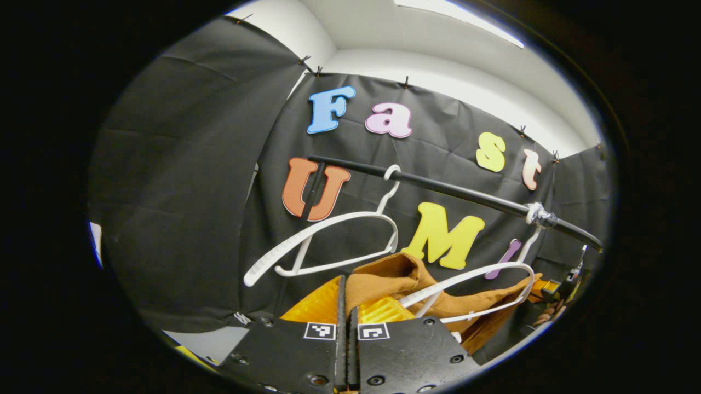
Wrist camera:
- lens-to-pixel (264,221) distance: 765 millimetres
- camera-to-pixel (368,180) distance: 713 millimetres
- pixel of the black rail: (449,188)
